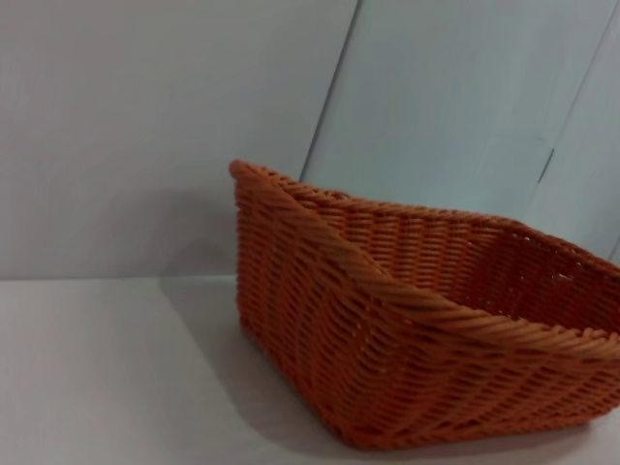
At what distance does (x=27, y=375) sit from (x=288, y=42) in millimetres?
283

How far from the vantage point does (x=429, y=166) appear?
0.584 meters

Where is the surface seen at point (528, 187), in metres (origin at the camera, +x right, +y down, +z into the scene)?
(0.264, -0.056, 0.697)

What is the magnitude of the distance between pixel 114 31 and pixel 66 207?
4.78 inches

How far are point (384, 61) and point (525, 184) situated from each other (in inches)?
11.45

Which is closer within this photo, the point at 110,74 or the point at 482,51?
the point at 110,74

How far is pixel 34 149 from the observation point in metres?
0.375

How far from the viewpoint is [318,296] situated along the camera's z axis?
0.334 meters

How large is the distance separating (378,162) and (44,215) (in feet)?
0.941

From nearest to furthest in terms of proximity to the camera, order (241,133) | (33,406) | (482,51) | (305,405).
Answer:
(33,406)
(305,405)
(241,133)
(482,51)

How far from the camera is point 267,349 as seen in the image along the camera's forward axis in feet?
1.310

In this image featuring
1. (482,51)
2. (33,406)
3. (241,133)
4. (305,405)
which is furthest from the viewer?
(482,51)

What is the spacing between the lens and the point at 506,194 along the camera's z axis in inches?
26.75

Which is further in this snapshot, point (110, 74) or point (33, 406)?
point (110, 74)

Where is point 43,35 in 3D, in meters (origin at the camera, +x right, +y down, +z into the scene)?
(-0.152, -0.117, 0.349)

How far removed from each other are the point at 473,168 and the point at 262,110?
0.895ft

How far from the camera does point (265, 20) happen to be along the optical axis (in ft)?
1.380

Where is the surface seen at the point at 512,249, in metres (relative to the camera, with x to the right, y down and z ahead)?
(0.193, 0.013, 0.546)

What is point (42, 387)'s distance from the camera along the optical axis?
0.316 m

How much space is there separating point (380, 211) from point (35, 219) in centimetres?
25.1

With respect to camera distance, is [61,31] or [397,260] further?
[397,260]

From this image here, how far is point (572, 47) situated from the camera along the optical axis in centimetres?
62.2

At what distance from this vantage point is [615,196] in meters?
0.830
